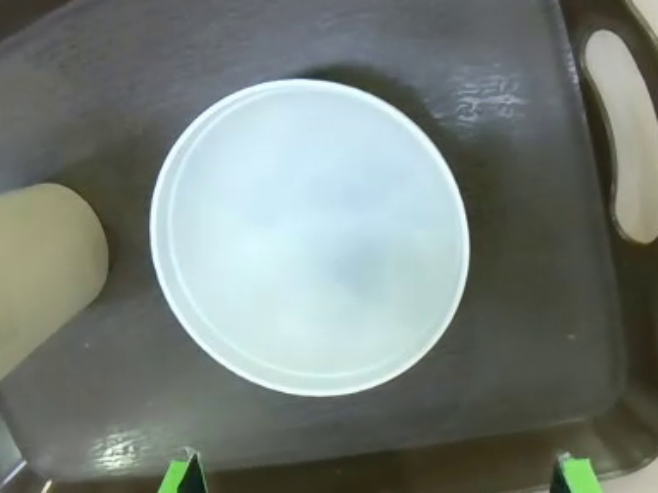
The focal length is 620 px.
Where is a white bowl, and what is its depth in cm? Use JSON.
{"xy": [311, 232], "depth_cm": 25.8}
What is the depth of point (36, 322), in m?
0.23
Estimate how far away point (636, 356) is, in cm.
25.9
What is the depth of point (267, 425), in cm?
30.7
